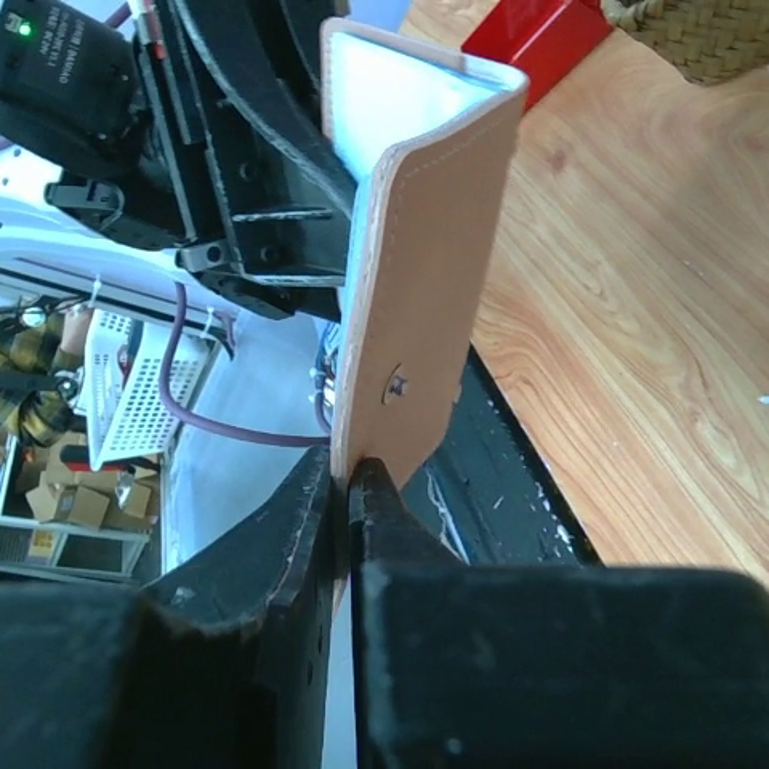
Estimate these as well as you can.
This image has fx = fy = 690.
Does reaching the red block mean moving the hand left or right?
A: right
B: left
A

